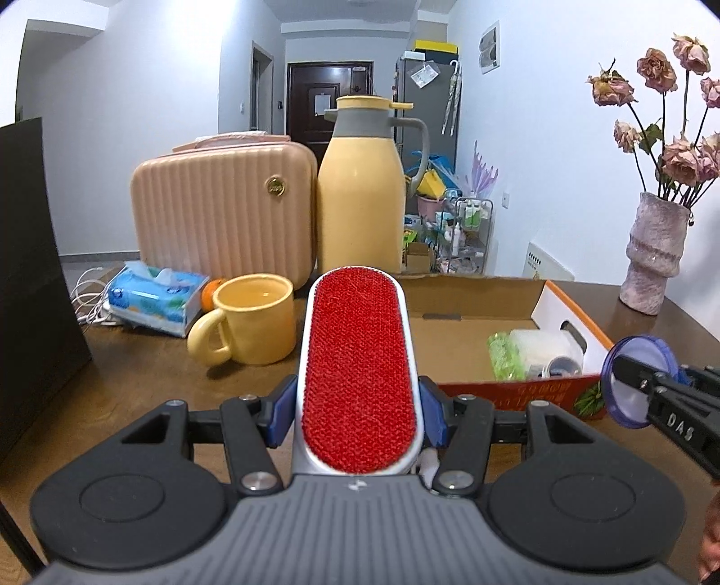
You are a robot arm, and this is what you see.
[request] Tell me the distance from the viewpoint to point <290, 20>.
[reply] It's 3.206 m away.
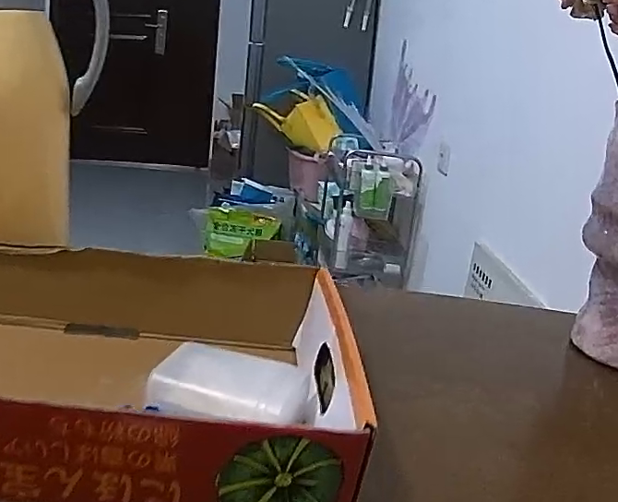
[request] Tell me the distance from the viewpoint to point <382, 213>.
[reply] It's 2.078 m away.
